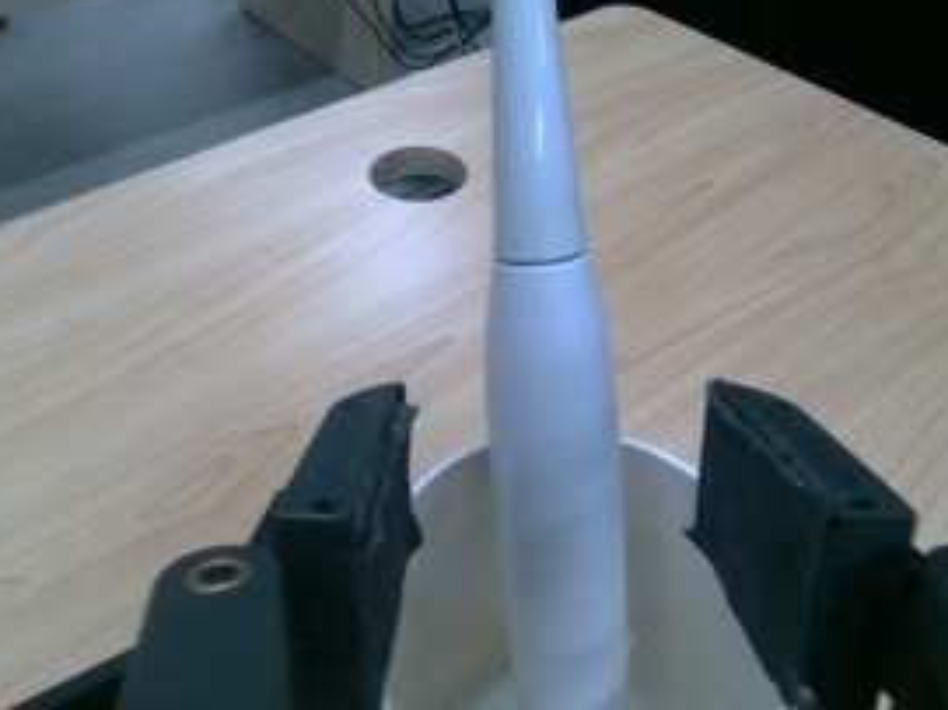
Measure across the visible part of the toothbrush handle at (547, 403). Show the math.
Actual span ≈ 2.1 cm
Endpoints: (488, 409), (613, 397)
Span in the image = √((613 - 488)² + (409 - 397)²) = 126 px
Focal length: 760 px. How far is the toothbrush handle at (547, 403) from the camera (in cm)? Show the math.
Depth = focal length × actual span / span in the image = 760 × 2.1 / 126 = 12.7 cm
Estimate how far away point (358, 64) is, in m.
1.605
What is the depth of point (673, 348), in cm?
30.9
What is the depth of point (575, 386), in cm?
12.4
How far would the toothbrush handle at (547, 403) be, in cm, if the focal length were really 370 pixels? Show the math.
Depth = focal length × actual span / span in the image = 370 × 2.1 / 126 = 6.2 cm
